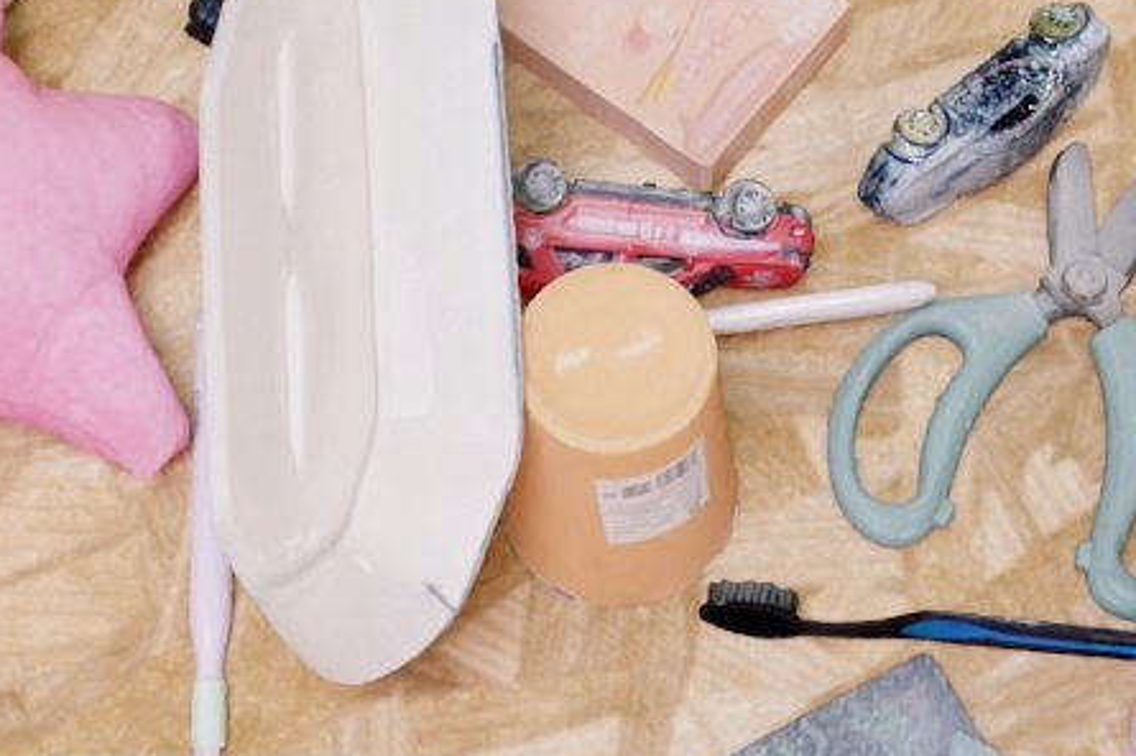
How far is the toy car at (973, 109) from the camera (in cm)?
79.9
